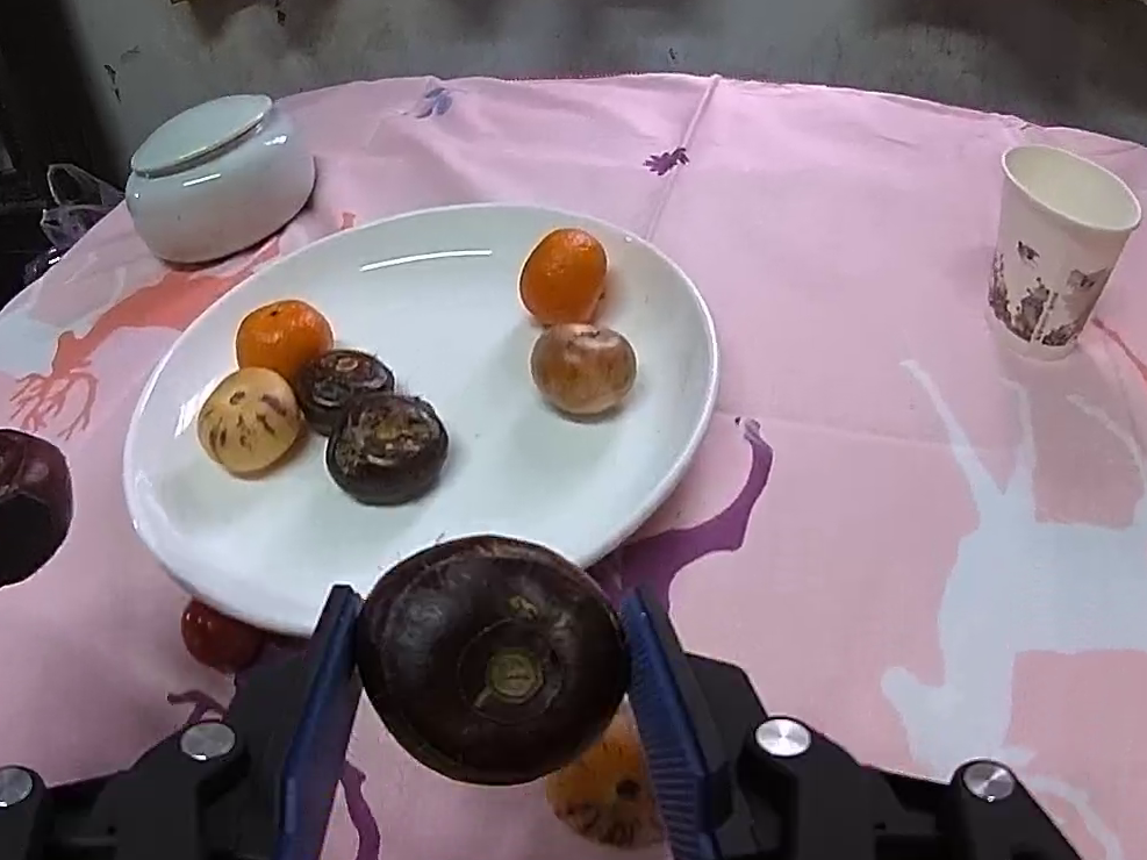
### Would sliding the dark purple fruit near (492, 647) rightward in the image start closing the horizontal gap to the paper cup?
Yes.

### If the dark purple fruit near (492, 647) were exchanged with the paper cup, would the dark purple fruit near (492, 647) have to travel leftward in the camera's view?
No.

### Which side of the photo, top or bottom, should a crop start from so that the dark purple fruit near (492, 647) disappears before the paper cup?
Bottom.

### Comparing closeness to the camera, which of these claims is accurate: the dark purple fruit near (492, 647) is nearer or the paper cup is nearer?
The dark purple fruit is nearer.

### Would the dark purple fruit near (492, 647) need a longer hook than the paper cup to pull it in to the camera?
No.

